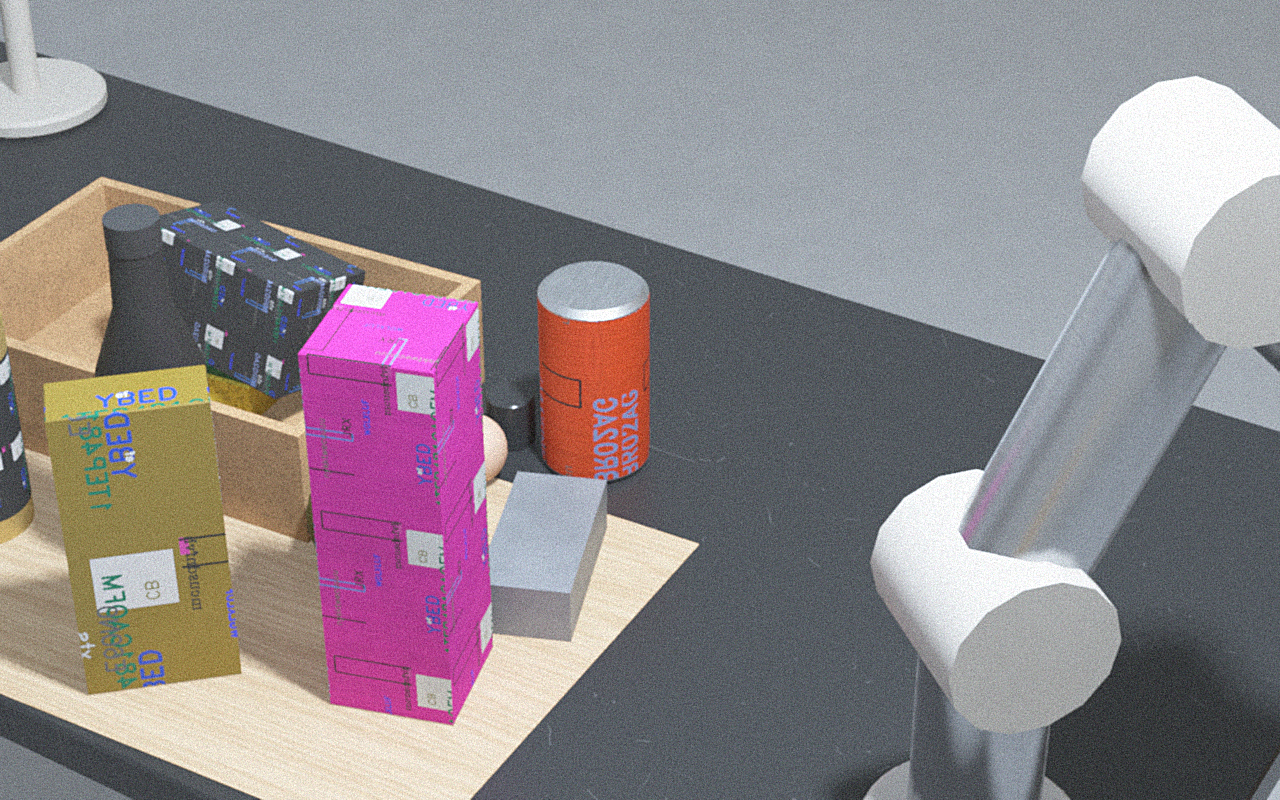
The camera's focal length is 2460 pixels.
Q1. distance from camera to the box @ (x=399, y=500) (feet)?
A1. 4

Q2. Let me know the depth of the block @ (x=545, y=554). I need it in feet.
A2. 5

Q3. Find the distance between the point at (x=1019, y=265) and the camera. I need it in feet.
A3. 10

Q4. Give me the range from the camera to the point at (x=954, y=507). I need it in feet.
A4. 4

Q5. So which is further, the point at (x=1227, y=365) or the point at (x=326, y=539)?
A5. point at (x=1227, y=365)

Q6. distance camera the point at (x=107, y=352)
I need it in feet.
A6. 4

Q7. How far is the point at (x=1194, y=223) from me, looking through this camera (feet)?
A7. 3

